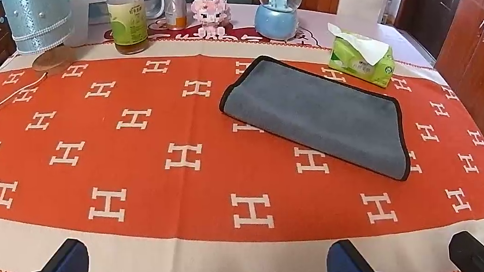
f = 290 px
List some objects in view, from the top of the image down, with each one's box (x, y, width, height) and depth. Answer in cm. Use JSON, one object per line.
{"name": "green tissue pack", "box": [328, 24, 67, 64], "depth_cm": 44.0}
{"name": "gray cloth", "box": [220, 56, 190, 125], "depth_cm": 39.6}

